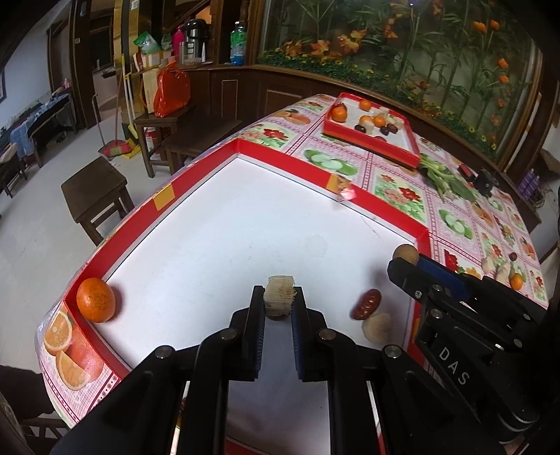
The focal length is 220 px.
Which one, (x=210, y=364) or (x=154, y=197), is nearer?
(x=210, y=364)

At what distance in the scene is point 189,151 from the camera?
34.21 inches

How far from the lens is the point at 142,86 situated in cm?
92.9

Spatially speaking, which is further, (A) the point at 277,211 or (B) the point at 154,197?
(A) the point at 277,211

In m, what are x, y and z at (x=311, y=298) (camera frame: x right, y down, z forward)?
(0.027, 0.049, 0.168)

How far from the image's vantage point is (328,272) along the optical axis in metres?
0.186

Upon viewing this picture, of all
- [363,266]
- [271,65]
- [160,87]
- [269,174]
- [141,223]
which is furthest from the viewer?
[271,65]

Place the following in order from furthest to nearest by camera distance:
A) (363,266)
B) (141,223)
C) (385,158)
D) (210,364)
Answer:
(385,158), (363,266), (141,223), (210,364)

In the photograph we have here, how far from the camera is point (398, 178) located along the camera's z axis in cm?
32.1

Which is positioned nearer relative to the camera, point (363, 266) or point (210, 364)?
point (210, 364)

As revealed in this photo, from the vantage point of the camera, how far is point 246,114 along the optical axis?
1.283m

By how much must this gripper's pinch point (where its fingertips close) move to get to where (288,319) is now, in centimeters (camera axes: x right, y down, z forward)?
(0.9, 2.7, 2.4)

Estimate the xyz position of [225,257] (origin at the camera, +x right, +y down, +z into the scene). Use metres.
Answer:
(-0.044, 0.017, 0.179)

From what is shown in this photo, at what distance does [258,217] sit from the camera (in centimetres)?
21.2

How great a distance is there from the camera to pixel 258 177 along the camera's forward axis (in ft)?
0.819

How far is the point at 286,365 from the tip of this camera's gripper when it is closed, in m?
0.056

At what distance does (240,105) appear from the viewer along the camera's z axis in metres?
1.239

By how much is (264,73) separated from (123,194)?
40.92 inches

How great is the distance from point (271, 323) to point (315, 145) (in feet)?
0.985

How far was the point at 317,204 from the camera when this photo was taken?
0.778 ft

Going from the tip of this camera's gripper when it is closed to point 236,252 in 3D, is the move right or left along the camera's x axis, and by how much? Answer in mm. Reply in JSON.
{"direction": "left", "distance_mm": 35}

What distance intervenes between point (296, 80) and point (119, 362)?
1379 millimetres

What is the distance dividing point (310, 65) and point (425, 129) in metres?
0.757

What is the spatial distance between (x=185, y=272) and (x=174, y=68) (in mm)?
1339

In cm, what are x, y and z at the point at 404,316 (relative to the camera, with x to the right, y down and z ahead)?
(11.8, 7.5, 16.6)

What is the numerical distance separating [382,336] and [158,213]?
0.223 meters

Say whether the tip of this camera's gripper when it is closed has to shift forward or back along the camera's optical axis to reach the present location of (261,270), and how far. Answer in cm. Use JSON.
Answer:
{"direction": "forward", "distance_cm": 4.7}
